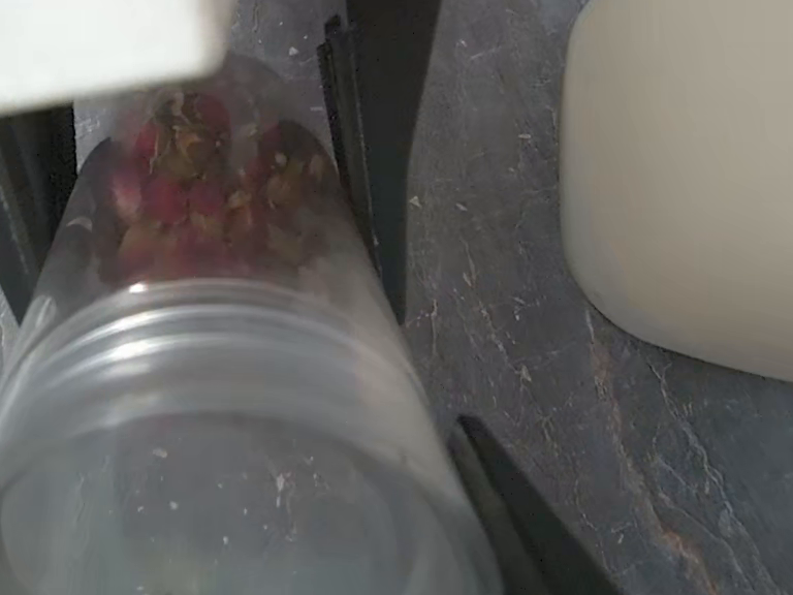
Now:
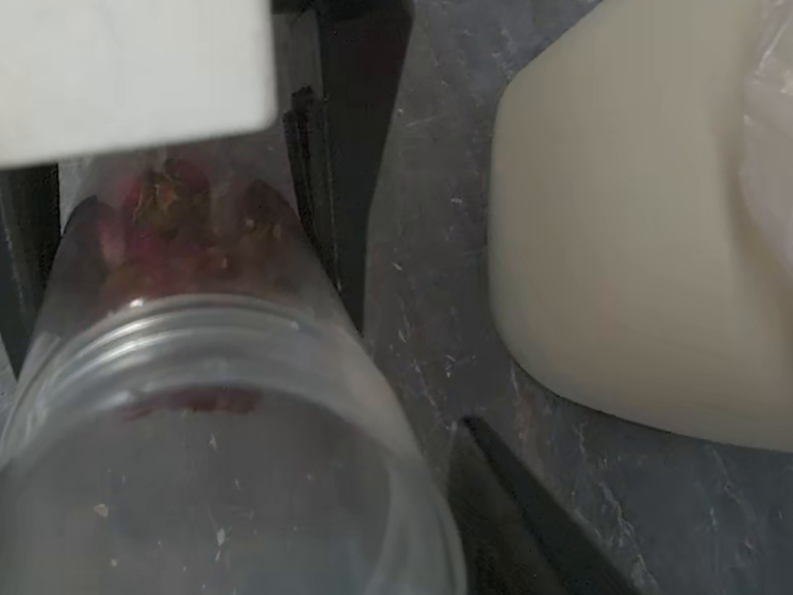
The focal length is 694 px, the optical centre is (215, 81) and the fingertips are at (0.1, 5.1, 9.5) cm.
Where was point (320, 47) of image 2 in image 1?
out of view
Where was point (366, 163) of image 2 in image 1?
[402, 102]
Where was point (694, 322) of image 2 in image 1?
out of view
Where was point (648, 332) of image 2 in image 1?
[746, 274]
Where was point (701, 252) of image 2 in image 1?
out of view
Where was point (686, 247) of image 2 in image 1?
out of view
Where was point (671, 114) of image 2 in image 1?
[776, 34]
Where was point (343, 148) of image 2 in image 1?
[374, 86]
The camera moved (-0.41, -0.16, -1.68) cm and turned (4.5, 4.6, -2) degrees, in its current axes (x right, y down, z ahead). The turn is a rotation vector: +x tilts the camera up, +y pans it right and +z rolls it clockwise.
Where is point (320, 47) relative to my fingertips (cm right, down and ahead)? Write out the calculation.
In image 1: out of view, so can't triangulate
Estimated depth ≈ 13.5 cm
Right of the camera = (x − centre x) × depth ÷ focal length = (320 − 215) × 13.5 ÷ 694 = 2.0 cm
Down from the camera = (y − centre y) × depth ÷ focal length = (47 − 81) × 13.5 ÷ 694 = -0.7 cm
From the fingertips = (right, down, depth) − fingertips = (2.0, -0.7, 13.5) − (0.1, 5.1, 9.5) = (1.9, -5.8, 4.0) cm
Between the fingers? no
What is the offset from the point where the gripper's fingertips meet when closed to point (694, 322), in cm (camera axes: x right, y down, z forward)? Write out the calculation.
In image 1: out of view, so can't triangulate
Estimated depth ≈ 24.4 cm
Right of the camera ≈ 16.9 cm
Down from the camera ≈ 7.9 cm
From the fingertips = (right, down, depth) − fingertips = (16.9, 7.9, 24.4) − (0.1, 5.1, 9.5) = (16.8, 2.8, 14.9) cm
Between the fingers? no
